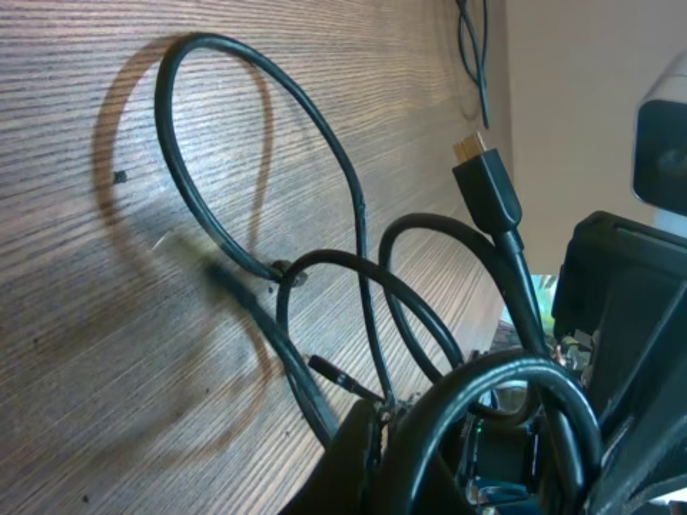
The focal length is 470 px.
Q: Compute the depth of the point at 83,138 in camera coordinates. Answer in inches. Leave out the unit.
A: 6.0
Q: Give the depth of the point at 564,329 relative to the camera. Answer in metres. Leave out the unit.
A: 0.186
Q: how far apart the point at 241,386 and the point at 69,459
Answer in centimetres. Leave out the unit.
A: 7.8
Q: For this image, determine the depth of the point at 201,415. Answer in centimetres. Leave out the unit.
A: 19.8
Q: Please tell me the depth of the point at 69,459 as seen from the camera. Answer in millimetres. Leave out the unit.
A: 151
